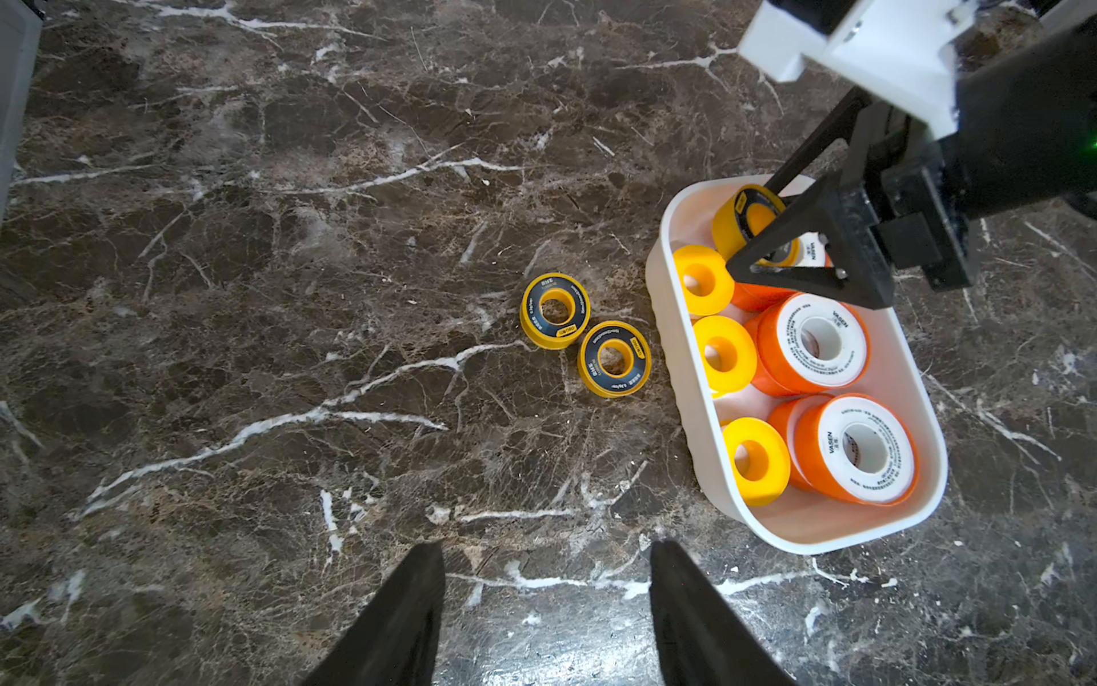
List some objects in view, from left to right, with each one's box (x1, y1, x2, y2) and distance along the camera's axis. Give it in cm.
white plastic bin: [646, 176, 947, 555], 26.9 cm
yellow tape roll: [693, 316, 758, 397], 29.8 cm
yellow tape roll: [712, 184, 801, 267], 24.6 cm
yellow tape roll: [723, 417, 791, 506], 28.0 cm
orange and white tape roll: [746, 294, 870, 397], 29.8 cm
orange and white tape roll: [767, 394, 832, 492], 29.7 cm
orange and white tape roll: [794, 394, 918, 505], 27.8 cm

